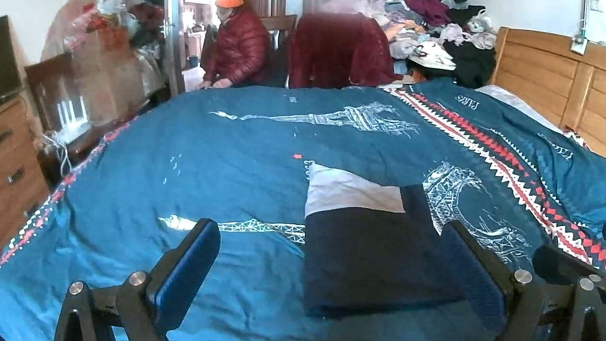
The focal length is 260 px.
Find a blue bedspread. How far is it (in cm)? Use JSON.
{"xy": [230, 157], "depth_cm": 70.8}
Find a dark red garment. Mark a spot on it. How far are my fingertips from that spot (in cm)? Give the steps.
Where the fingertips would meet: at (331, 214), depth ≈ 13.1 cm
Dark red garment: at (335, 49), depth ≈ 159.1 cm
Forward = object depth − fingertip depth = 159.1 − 13.1 = 146.0 cm
Right of the fingertips ≈ 1.7 cm
Down from the fingertips ≈ -64.5 cm
Total distance = √(forward² + right² + down²) = √(146.0² + 1.7² + (-64.5)²) = 159.6 cm
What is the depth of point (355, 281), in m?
0.356
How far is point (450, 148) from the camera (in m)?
0.782
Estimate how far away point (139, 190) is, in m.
0.516
